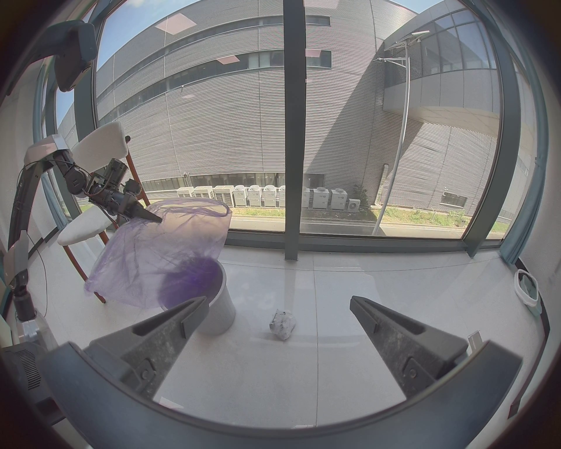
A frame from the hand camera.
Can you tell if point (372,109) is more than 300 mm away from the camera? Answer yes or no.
yes
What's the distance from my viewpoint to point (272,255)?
Point (272,255) sits about 82.1 cm away.
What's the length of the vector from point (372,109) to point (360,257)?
Around 74.6 cm, point to point.
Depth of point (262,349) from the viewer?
Looks like 43.9 cm.
